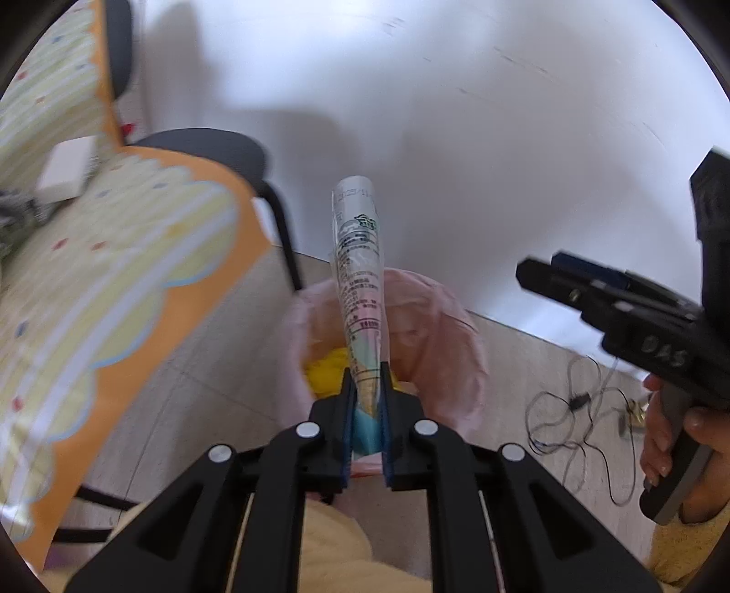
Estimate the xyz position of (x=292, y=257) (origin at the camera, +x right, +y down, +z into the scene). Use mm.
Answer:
(-91, -63, 339)

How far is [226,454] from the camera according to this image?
0.061 m

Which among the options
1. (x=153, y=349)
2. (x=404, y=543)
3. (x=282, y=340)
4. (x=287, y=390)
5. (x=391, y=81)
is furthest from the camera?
(x=404, y=543)

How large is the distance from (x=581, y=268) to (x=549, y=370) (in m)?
0.749

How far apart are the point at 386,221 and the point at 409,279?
280mm

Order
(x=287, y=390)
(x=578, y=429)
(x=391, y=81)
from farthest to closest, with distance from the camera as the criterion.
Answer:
(x=578, y=429)
(x=391, y=81)
(x=287, y=390)

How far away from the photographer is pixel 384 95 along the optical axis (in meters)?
0.406

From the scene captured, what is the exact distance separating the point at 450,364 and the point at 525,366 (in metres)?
0.466

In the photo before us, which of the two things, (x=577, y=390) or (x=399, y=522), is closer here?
(x=399, y=522)

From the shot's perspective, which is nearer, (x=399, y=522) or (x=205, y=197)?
(x=205, y=197)

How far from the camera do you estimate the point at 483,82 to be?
331 millimetres

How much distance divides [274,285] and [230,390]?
12.17 inches

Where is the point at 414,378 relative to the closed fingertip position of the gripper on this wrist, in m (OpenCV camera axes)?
(0.095, 0.103, 0.398)

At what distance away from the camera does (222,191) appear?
0.194m

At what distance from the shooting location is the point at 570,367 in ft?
2.443

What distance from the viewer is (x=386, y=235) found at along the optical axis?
2.201 feet

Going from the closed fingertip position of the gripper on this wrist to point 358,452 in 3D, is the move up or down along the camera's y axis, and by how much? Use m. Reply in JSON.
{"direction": "down", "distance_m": 0.018}

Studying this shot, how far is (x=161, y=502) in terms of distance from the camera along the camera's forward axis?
4.1cm

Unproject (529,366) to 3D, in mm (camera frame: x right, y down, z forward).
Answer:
(492, 176, 725)

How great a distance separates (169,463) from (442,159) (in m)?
0.849

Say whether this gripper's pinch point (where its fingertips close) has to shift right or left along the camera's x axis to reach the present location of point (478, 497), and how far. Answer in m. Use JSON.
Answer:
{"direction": "right", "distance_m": 0.026}

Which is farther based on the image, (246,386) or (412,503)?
(246,386)

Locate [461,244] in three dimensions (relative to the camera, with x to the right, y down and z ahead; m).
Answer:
(0.226, -0.150, 0.623)

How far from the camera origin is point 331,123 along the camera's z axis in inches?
18.85

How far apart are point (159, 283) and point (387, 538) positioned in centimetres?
59.2

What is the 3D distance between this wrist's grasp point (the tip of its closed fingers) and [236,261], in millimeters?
145

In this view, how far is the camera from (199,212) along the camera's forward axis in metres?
0.179
